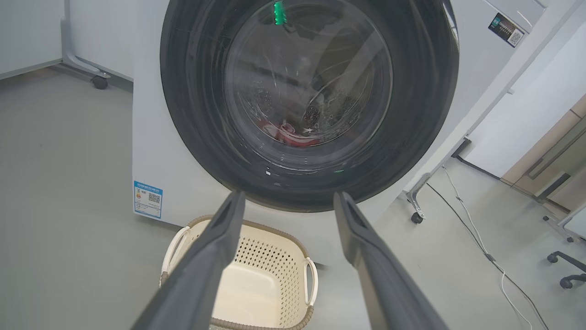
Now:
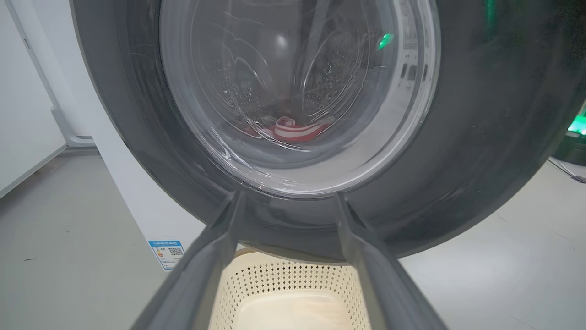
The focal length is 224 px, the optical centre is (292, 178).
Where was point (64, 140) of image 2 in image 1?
[61, 54]
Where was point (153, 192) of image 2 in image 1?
[162, 141]
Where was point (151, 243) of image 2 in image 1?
[135, 183]
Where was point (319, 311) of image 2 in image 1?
[258, 287]
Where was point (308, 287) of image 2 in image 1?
[255, 265]
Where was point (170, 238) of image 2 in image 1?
[156, 184]
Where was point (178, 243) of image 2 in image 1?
[160, 191]
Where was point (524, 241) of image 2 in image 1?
[429, 287]
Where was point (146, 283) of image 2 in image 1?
[110, 217]
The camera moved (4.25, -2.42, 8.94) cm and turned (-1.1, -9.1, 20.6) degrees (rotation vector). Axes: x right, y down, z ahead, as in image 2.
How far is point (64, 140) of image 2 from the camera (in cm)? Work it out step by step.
Match in image 1: (61, 54)
Lens distortion: too large to triangulate
Depth by eye ≈ 94.5 cm
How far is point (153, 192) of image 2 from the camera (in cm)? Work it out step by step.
Match in image 1: (162, 141)
Lens distortion: small
Without the rotation = (162, 141) rotated by (1.1, 9.1, -20.6) degrees = (200, 178)
Shift in x = 200 - 153 = 47 px
Pixels from centre = 200 - 292 = -92 px
Depth = (focal length · move right - pixels from centre · move ahead) / shift = (224 · 4.25 - (-92) · 8.94) / 47 = (952 - (-822.48)) / 47 = 1774.48 / 47 = 37.8 cm
